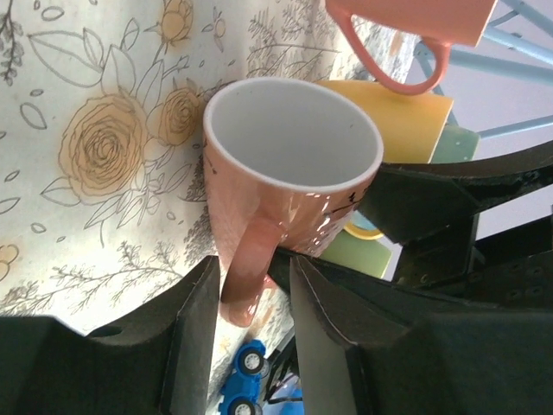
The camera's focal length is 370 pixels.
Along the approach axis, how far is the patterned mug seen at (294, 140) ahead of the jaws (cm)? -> Approximately 7.3 centimetres.
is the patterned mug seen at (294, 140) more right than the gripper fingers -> Yes
